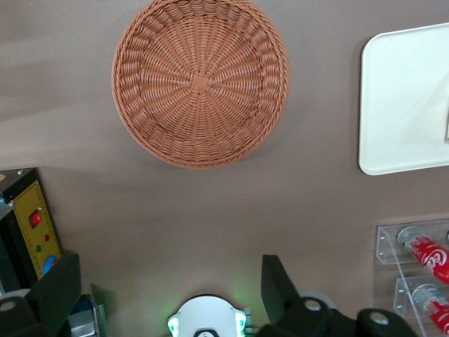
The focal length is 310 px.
Q1. Compared with the jaws, is the basket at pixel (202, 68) on the left or the right?
A1. right

Q2. In the gripper's frame of reference, is the basket up or down from the jaws' axis, and how much in centimetres?
A2. up 14.7

Q3. I need the approach-axis distance from the fingertips to the basket. Use centimetres. Leave out the unit.
A3. 40.7

